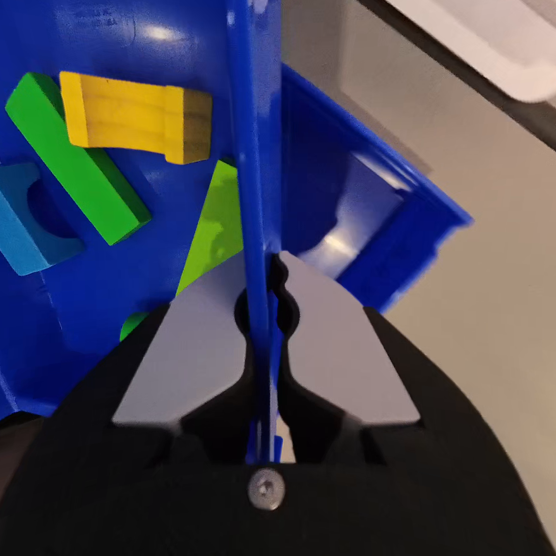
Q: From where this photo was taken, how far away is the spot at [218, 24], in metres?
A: It's 0.13 metres away.
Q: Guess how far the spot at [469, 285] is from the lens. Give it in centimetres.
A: Somewhere near 34 centimetres.
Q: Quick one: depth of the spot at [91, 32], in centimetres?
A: Its depth is about 14 centimetres.
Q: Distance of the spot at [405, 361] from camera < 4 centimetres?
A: No
